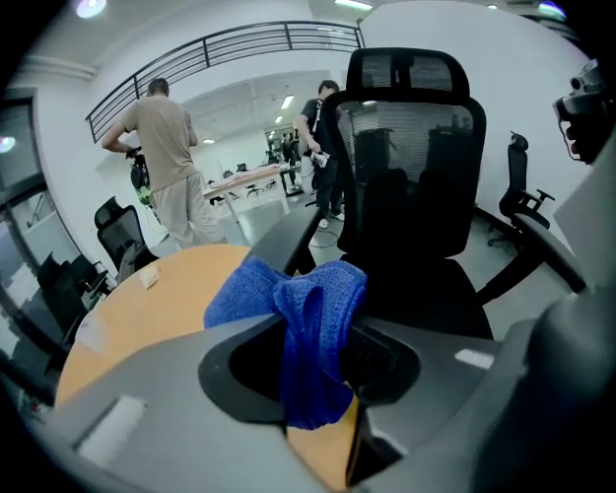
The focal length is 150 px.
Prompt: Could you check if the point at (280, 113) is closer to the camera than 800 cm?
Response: yes

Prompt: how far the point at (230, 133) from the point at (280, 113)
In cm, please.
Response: The distance is about 227.7 cm.

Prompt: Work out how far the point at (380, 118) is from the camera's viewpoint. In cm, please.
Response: About 31.5 cm from the camera.

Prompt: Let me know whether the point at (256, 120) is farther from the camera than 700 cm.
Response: no

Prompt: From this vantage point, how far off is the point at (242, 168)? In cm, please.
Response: Maybe 414.7 cm.

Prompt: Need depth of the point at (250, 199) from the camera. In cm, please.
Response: Around 368.2 cm.

